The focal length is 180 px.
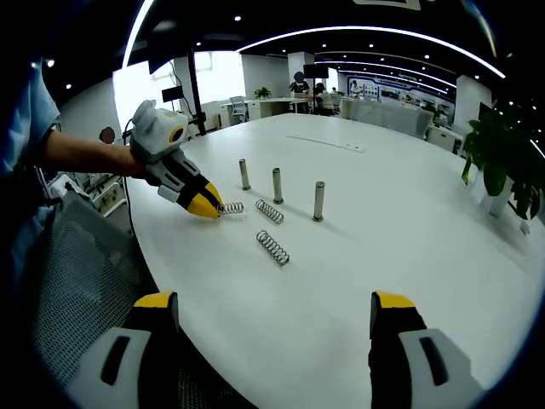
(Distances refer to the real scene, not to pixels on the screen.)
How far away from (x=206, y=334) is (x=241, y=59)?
584.3 centimetres

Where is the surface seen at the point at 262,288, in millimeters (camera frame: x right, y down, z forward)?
(-13, 80, 174)

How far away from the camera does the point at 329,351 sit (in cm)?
11.5

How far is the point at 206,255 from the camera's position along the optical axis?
21.3cm

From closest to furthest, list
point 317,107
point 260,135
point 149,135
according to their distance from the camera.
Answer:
point 149,135
point 260,135
point 317,107

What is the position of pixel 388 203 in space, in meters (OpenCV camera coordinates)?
(0.200, -0.014, 0.272)

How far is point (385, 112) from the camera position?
2.645 ft

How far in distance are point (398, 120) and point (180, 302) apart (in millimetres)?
1201

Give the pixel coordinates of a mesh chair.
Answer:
(77, 282)

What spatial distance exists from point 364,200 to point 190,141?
2.668 feet

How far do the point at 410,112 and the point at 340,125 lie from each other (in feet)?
1.61

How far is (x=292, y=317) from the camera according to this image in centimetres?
14.6

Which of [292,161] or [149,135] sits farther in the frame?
[292,161]

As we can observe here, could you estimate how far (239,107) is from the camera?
3790 mm

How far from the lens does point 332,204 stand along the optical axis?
0.919 ft

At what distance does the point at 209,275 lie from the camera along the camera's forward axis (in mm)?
188

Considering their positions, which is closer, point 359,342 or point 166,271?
point 359,342

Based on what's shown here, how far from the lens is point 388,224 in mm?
232
